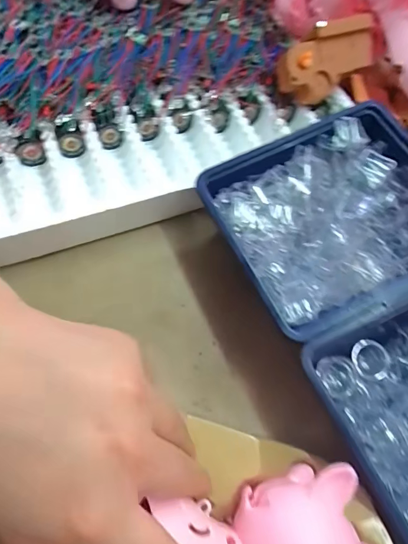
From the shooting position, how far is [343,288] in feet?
0.86

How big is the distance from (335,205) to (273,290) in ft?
0.29

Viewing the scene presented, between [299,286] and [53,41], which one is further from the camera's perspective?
[53,41]

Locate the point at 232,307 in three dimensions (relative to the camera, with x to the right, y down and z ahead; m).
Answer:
(0.022, 0.028, 0.299)

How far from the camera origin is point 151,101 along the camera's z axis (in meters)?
0.34

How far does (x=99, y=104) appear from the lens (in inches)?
12.68

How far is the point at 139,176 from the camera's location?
1.008 feet

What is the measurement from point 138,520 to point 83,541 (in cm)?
1.9

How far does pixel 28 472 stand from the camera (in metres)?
0.12

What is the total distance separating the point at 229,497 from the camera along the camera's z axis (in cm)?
19.5

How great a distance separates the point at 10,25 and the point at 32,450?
0.36 m

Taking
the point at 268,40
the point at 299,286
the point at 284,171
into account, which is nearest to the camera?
the point at 299,286

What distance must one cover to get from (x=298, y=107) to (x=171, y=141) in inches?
5.09

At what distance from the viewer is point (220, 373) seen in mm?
273

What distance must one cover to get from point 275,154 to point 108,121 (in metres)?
0.15

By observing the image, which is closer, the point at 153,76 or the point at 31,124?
the point at 31,124

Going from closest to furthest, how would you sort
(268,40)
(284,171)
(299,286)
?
(299,286)
(284,171)
(268,40)

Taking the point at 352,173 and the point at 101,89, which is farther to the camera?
the point at 101,89

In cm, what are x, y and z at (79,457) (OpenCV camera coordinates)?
(-3.9, 5.8, 11.8)

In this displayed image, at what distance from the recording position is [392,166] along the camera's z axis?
28.4 cm

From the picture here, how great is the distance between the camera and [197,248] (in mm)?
313

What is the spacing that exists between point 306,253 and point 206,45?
0.22 metres

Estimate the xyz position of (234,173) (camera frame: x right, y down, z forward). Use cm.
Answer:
(2.3, -7.4, 28.2)
